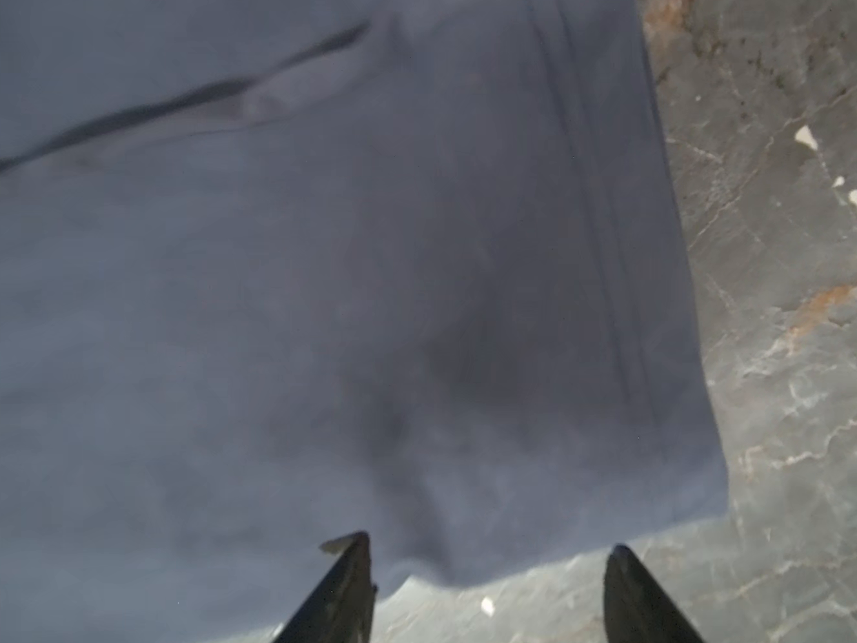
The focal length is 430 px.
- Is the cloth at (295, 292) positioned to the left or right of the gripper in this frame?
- Left
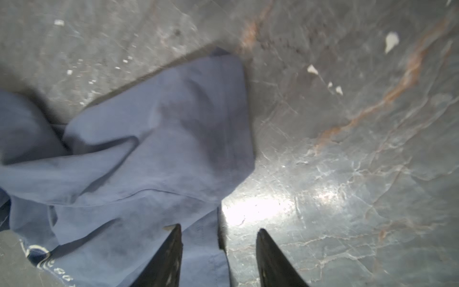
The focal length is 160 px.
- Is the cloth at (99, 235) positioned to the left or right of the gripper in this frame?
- Left
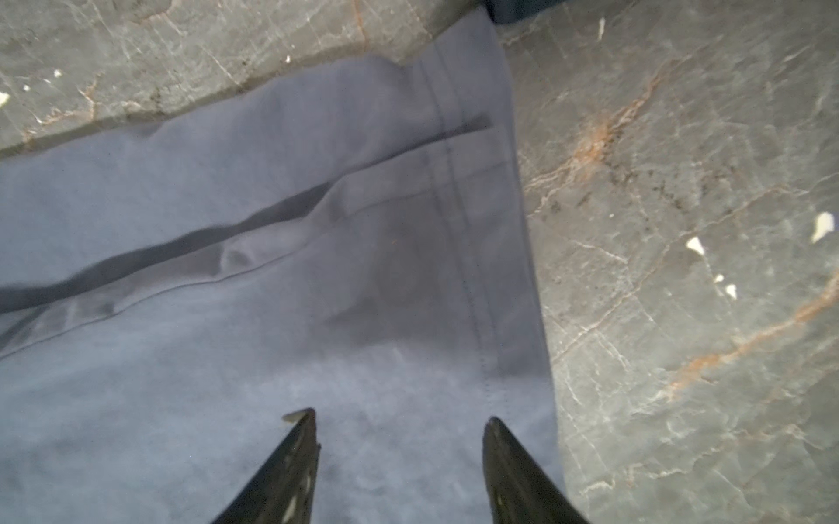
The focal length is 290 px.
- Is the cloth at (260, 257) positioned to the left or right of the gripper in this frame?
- Left
